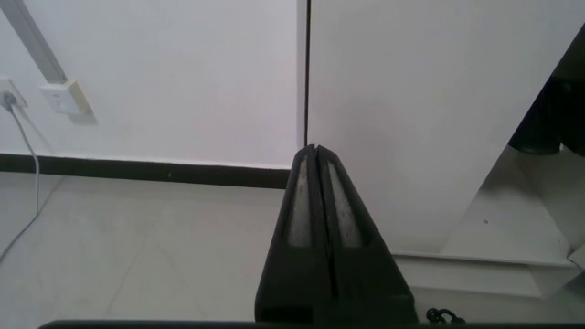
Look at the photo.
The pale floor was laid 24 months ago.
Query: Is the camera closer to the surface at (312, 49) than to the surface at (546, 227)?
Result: yes
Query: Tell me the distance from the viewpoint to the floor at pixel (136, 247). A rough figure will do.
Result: 27 inches
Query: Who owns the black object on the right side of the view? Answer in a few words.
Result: Can't tell from the photo.
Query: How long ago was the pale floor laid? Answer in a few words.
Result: 24 months ago
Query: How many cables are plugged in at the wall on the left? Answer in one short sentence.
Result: There is one cable plugged in.
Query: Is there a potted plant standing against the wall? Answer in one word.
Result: No
